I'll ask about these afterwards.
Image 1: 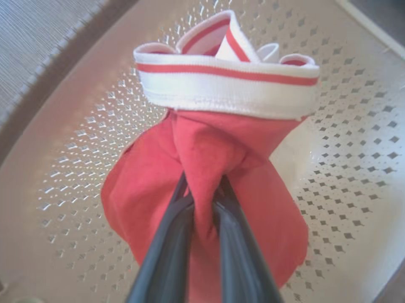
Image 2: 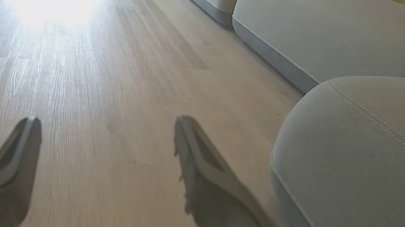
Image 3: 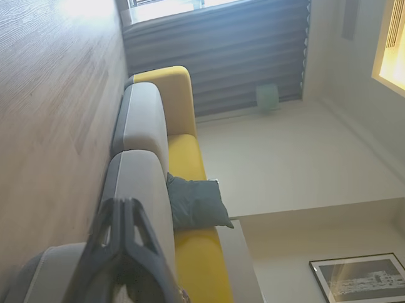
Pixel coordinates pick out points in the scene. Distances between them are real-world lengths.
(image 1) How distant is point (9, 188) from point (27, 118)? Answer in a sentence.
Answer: A string stretched from point (27, 118) to point (9, 188) would measure 89 millimeters.
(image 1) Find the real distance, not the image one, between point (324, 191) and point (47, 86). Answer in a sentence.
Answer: The real-world distance between point (324, 191) and point (47, 86) is approximately 352 millimeters.
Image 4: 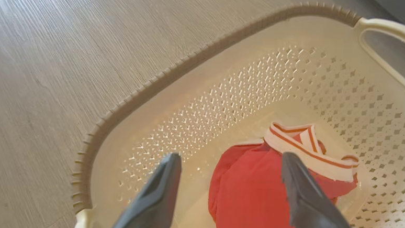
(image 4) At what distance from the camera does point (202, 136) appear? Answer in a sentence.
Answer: As far as I can tell, point (202, 136) is 296 millimeters from the camera.
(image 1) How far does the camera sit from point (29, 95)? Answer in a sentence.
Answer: The range from the camera to point (29, 95) is 264 millimeters.
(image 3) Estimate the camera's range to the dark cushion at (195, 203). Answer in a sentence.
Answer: The depth of the dark cushion at (195, 203) is 1970 millimeters.
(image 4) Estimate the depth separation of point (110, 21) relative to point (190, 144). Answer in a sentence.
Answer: Depth-wise, point (110, 21) exceeds point (190, 144) by 170 millimeters.
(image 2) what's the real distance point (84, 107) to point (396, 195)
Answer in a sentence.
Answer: The real-world distance between point (84, 107) and point (396, 195) is approximately 770 millimeters.
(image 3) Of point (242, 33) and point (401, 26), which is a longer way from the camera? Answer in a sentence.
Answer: Checking point (242, 33) against point (401, 26), the farther from the camera turns out to be point (242, 33).
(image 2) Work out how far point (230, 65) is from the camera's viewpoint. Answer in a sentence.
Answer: Relative to the camera, point (230, 65) sits at a depth of 1508 millimeters.
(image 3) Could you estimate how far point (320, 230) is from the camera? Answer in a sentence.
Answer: From the lens, point (320, 230) is about 2549 millimeters away.
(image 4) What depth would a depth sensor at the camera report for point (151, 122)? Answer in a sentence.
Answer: Point (151, 122) has a depth from the camera of 228 millimeters.
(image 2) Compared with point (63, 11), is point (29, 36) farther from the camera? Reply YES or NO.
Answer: NO
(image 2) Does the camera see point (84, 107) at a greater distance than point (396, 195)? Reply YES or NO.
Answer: YES
